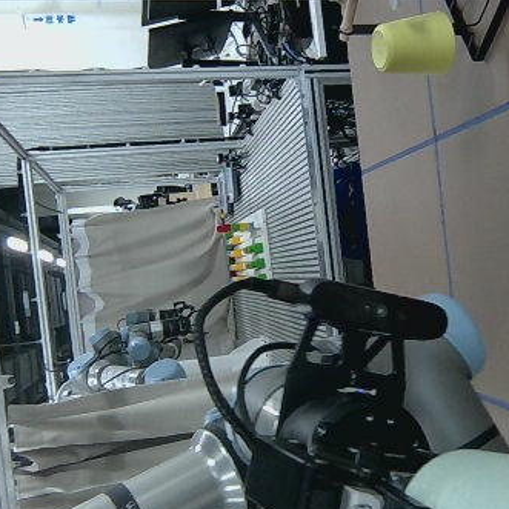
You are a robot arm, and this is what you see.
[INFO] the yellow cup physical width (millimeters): 63
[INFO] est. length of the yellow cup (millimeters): 101
